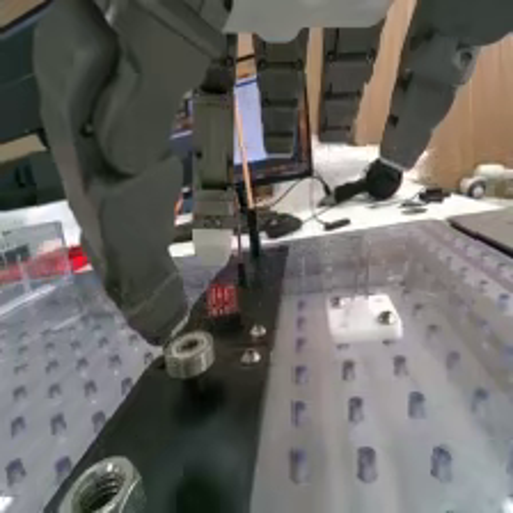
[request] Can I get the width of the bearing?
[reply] 23 mm
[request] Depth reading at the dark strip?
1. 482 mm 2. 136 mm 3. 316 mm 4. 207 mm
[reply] 2
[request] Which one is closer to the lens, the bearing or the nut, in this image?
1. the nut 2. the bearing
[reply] 1
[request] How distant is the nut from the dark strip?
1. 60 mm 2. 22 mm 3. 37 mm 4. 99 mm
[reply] 1
